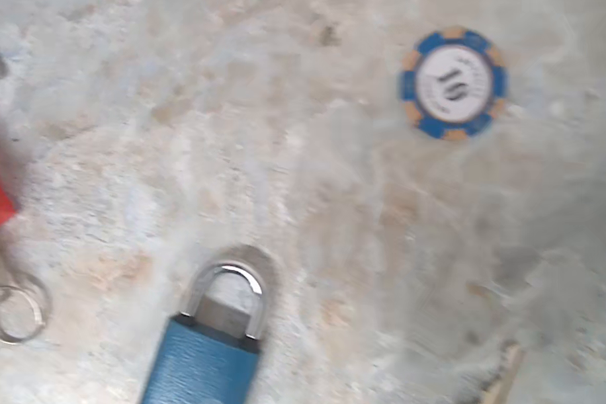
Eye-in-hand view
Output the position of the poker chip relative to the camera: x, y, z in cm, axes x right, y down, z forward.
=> (6.4, -5.3, 17.2)
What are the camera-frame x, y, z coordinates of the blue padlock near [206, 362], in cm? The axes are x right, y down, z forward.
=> (-2.9, 4.6, 16.4)
